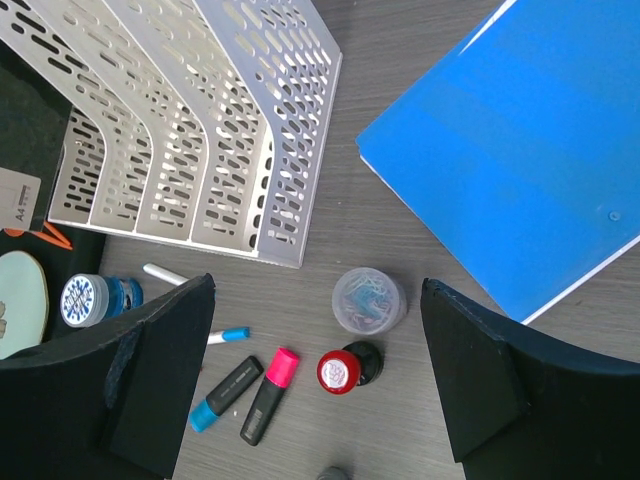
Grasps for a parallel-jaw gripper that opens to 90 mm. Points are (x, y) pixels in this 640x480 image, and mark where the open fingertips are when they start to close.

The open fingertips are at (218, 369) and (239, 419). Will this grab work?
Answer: Yes

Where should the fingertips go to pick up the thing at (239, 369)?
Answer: [[218, 376], [239, 411]]

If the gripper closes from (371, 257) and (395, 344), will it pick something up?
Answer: Yes

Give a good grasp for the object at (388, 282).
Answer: [[381, 264], [383, 340]]

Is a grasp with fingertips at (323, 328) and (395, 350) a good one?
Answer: No

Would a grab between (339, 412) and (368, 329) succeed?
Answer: Yes

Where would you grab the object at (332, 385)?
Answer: [[340, 336], [358, 401]]

